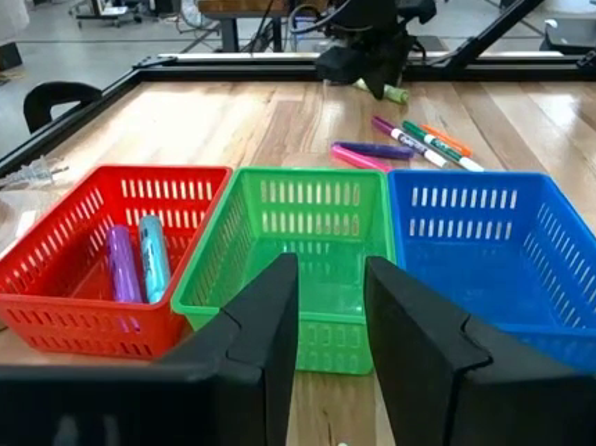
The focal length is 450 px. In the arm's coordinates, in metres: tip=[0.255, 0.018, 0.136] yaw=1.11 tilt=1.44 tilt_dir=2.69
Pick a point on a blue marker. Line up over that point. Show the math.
Blue marker: pixel (154, 261)
Spot straight below the gripper: below the picture
Error right in the picture ≈ -0.113 m
Error up in the picture ≈ 0.163 m
Picture right, in the arm's axes = (cos(yaw), sin(yaw)) = (cos(1.11), sin(1.11)) = (0.445, 0.896)
Picture up, in the arm's axes = (-sin(yaw), cos(yaw)) = (-0.896, 0.445)
Move = error right × picture right + error up × picture up = -0.113 × (0.445, 0.896) + 0.163 × (-0.896, 0.445) = (-0.196, -0.029) m
New position = tip + move = (0.255, 0.018) + (-0.196, -0.029) = (0.059, -0.011) m
Length of the move = √((-0.196)² + (-0.029)²) = 0.198 m
Already lined up (within 0.02 m)? 0.198 ≥ 0.02, so no
